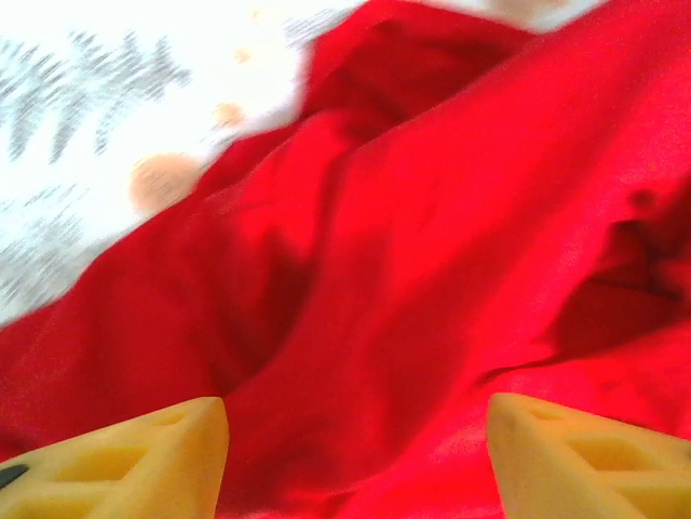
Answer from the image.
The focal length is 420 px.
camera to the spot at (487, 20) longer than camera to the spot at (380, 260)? Yes.
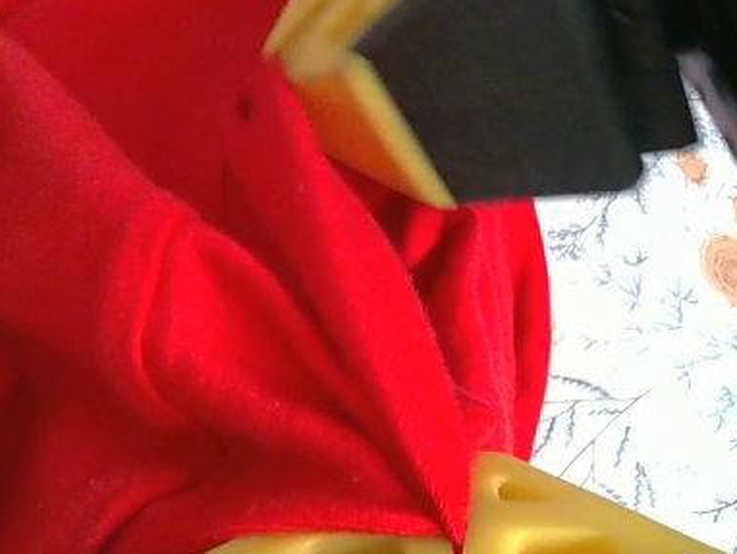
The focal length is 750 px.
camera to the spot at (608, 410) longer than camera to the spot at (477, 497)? Yes.
